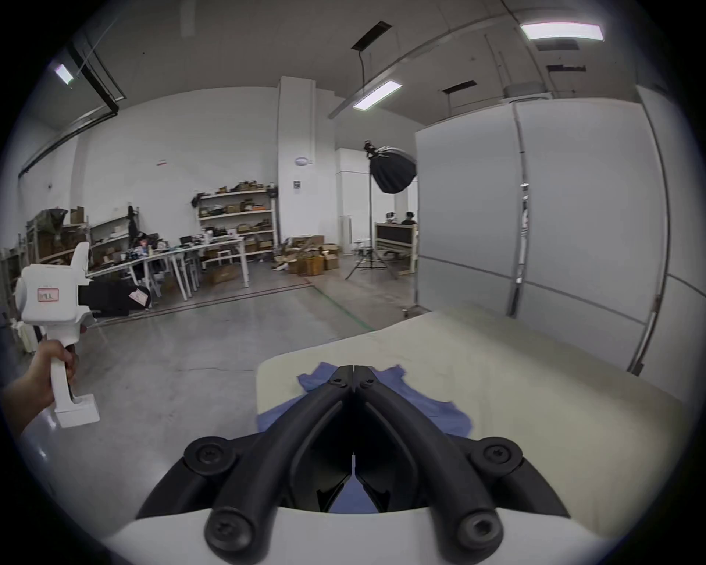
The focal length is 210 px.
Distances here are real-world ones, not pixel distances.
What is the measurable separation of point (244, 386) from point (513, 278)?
1.87 m

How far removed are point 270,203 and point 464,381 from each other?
18.776 ft

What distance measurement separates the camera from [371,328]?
71.14 inches

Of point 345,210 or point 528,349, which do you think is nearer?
point 528,349

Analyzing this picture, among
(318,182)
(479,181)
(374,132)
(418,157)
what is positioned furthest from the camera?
(374,132)

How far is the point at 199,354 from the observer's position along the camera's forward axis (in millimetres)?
1341

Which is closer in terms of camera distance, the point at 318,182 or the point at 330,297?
the point at 330,297

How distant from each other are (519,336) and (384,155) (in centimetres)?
311.2

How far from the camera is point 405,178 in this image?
2959 millimetres

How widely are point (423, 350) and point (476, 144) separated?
4.786 feet

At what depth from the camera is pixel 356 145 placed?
6.02 meters

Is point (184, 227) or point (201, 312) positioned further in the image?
point (184, 227)

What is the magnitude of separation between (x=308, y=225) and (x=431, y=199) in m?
4.34

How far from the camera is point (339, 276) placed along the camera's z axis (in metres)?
3.50

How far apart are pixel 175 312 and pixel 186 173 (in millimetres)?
3926

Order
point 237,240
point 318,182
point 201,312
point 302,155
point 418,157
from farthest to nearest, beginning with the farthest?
point 318,182 → point 302,155 → point 237,240 → point 201,312 → point 418,157

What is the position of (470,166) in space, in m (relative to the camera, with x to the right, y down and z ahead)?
(0.865, -0.858, 1.234)

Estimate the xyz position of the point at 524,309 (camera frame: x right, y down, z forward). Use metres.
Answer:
(1.137, 0.176, 1.079)

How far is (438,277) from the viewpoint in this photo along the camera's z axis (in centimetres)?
174.0

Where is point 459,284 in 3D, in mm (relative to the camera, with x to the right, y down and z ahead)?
(858, 15, 1547)

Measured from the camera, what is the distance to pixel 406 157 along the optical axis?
9.380ft

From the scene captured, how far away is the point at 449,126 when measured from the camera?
1263 mm

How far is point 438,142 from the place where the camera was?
1.41 metres
